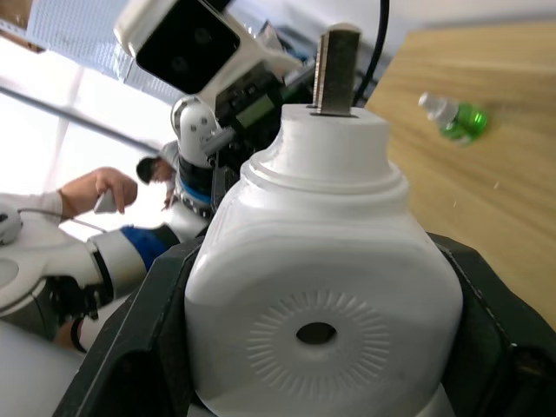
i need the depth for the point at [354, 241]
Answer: Around 62 millimeters.
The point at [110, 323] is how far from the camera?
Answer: Around 61 millimeters.
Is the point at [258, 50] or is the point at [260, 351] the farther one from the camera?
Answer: The point at [258, 50].
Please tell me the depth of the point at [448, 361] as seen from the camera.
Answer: Around 73 millimeters.
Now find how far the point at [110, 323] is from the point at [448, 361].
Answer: Around 70 millimeters.
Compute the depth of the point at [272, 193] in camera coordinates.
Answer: Around 68 millimeters.
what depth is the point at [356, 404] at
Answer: Around 77 millimeters.
